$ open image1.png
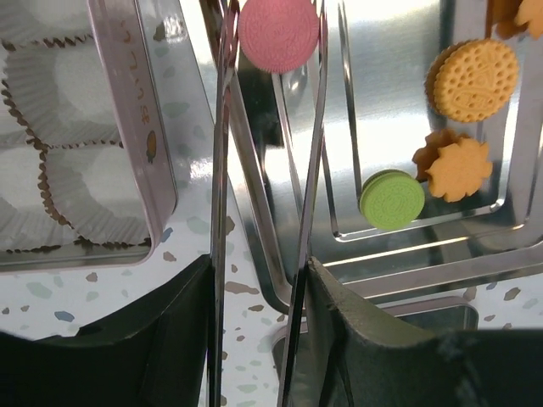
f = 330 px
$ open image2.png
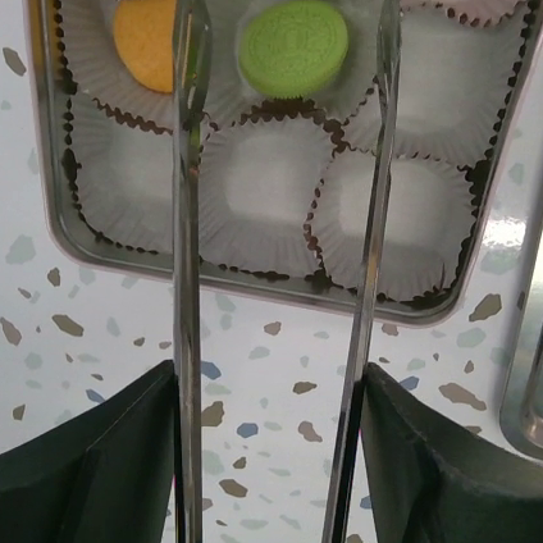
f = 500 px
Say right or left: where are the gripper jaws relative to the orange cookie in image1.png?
left
